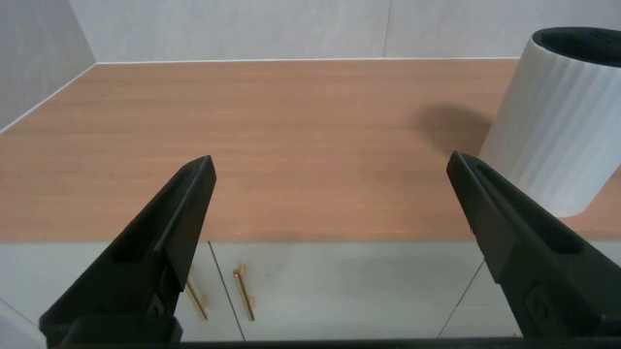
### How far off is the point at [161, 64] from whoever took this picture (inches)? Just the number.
33.5

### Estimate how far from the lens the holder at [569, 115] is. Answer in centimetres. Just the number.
35.1

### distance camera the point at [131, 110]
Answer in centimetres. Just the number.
65.6

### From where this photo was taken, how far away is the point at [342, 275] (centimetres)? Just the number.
49.1

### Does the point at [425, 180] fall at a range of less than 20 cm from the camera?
no

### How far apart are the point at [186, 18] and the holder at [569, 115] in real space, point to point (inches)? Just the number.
32.3

